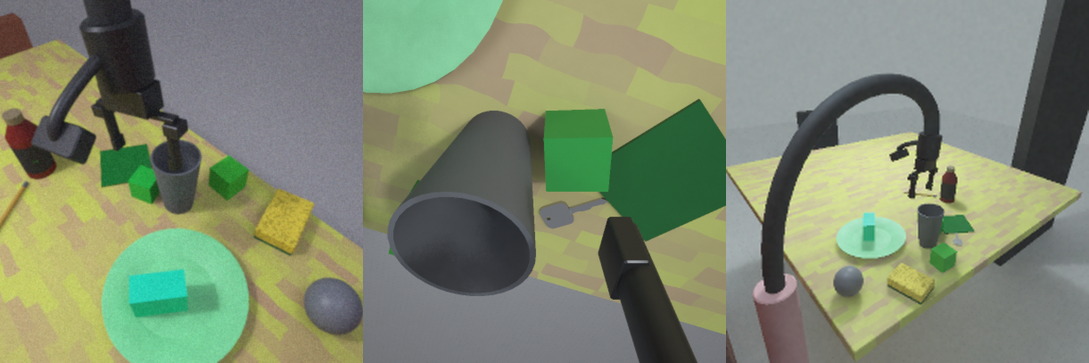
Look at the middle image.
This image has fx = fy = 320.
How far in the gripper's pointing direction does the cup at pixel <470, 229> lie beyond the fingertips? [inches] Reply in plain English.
Looking down the gripper's axis, the fingertips are behind the cup at pixel <470, 229> by 2.9 inches.
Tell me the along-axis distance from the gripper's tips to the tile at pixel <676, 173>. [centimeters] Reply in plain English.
The approach-axis offset between the TCP and the tile at pixel <676, 173> is 12.0 centimeters.
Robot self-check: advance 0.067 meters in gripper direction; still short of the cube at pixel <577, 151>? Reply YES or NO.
YES.
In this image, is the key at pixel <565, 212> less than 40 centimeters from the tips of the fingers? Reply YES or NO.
YES.
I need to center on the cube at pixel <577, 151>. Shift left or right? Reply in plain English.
To center on the cube at pixel <577, 151>, the arm must translate right.
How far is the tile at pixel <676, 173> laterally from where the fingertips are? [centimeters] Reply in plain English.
With respect to the gripper tips, the lateral displacement of the tile at pixel <676, 173> is 14.2 centimeters to the right.
